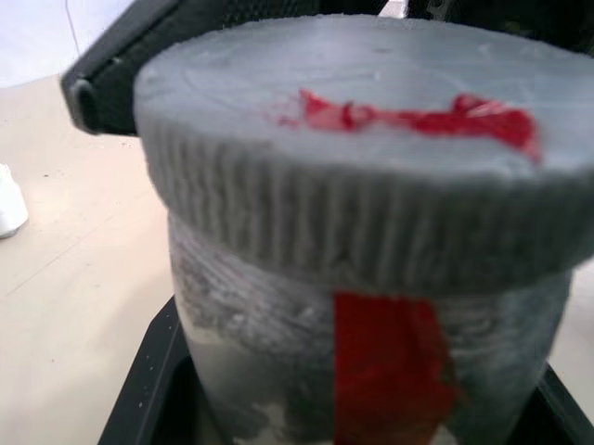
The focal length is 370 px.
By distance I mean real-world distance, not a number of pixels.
Operator: Determine the distance from the spot at 573,134 to the spot at 320,154. Don't use digits.
Robot: Three centimetres.
Operator: I want to know how far the spot at 348,158 is from the camera. Don't use digits.
Robot: Four centimetres.
Operator: Range to the spot at 478,134? Don't use digits.
Robot: Five centimetres.
Operator: I need the actual distance from the spot at 474,321 to the spot at 399,178, not the on-screen one. Don't use digits.
Robot: Three centimetres.
Operator: what depth is the spot at 543,229 at
Don't use digits.
Robot: Five centimetres.
Operator: Give me the depth of the spot at 474,321. Don't use digits.
Robot: Five centimetres.
Operator: In this photo, does the spot at 320,154 lie less than 6.4 centimetres from the point the shot was taken from? True or false?
Robot: True.
